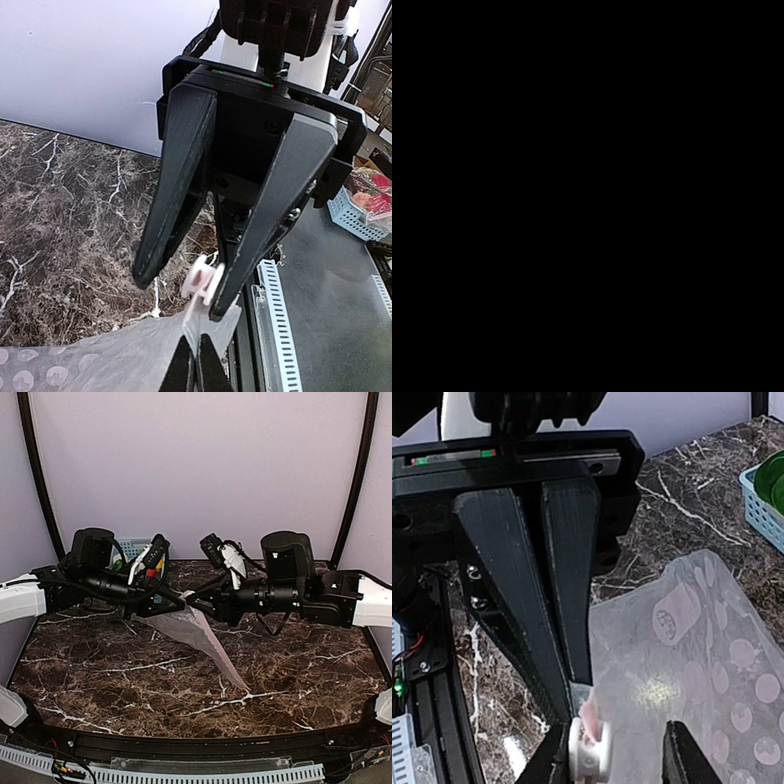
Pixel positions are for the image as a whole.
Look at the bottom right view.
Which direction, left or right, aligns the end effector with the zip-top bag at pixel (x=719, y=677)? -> right
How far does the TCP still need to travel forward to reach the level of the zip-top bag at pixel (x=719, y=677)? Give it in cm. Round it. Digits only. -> 23
